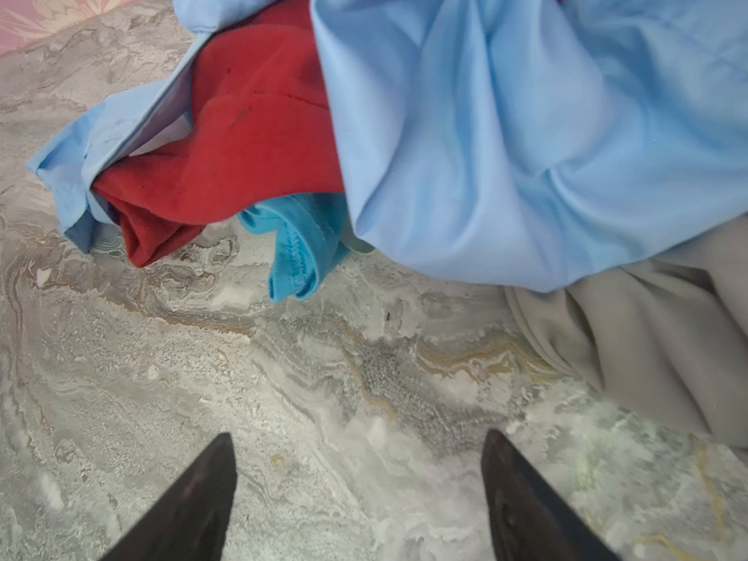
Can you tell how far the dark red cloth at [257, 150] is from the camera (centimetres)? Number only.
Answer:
14.3
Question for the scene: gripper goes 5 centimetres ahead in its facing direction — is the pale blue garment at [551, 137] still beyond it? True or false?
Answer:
true
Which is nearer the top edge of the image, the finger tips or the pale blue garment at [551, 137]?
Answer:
the pale blue garment at [551, 137]
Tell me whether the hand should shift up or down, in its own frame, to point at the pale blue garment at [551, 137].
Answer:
up
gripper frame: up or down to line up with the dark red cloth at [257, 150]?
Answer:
up
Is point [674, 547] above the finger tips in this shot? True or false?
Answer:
false
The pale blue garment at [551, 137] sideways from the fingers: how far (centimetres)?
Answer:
right: 7.2
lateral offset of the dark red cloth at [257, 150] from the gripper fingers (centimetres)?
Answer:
left: 3.8
